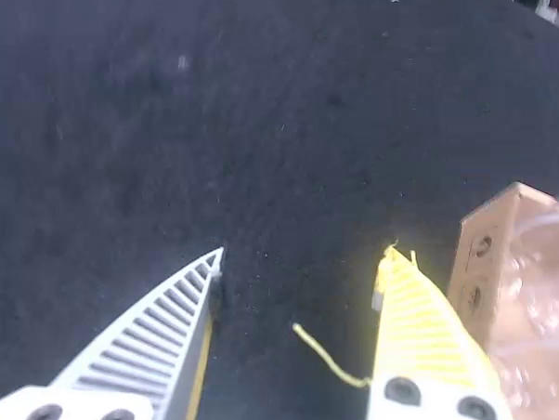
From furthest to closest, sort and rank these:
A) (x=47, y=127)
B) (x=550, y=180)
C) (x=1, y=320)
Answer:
(x=550, y=180) → (x=47, y=127) → (x=1, y=320)

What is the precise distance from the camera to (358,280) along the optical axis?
0.25m

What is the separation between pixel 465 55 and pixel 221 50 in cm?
19.2

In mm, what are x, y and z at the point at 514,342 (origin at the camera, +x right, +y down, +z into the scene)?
(137, 77, 251)

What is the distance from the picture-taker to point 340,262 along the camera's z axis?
251 millimetres

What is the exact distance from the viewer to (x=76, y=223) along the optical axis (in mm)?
233

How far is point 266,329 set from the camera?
0.23 m

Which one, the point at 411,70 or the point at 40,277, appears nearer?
the point at 40,277

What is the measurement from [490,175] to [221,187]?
0.608ft

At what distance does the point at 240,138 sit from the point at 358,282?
115 mm

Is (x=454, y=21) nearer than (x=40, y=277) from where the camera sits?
No

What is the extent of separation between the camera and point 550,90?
33.7cm

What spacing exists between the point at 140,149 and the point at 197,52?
85 millimetres

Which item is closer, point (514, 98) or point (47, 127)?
point (47, 127)

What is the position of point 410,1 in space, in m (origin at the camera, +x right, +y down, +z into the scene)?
(0.108, -0.172, 0.349)

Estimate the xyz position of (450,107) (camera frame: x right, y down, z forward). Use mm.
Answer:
(126, -75, 313)

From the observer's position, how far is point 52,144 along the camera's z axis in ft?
0.81

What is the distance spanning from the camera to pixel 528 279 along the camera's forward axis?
265 millimetres

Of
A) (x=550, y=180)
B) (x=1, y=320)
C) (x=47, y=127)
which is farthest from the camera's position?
(x=550, y=180)

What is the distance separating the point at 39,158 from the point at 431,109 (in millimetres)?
261

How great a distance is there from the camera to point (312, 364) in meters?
0.23

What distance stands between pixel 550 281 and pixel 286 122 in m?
0.19

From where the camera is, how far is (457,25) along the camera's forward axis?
1.140ft
